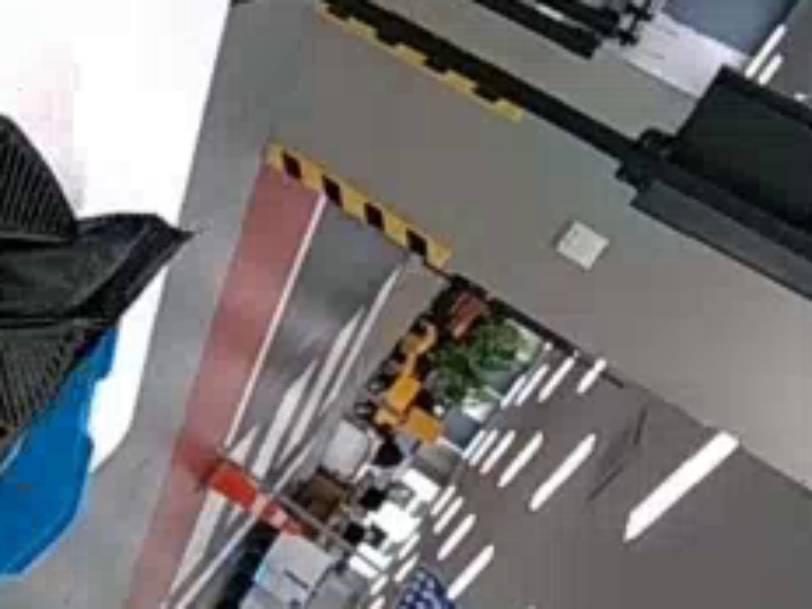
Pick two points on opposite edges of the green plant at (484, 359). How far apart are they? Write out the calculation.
Real size: about 96.0 cm
Endpoints: (434, 369), (516, 353)
Size in pixels = sqrt((516 - 434)^2 + (369 - 353)^2) = 84 px
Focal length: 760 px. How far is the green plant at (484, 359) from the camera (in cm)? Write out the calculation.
Depth = focal length * real size / size in pixels = 760 * 96.0 / 84 = 868.6 cm
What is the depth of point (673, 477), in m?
4.768
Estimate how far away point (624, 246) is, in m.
2.440
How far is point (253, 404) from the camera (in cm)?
529.1
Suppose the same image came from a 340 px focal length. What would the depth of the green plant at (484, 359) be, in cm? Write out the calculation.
Depth = focal length * real size / size in pixels = 340 * 96.0 / 84 = 388.6 cm
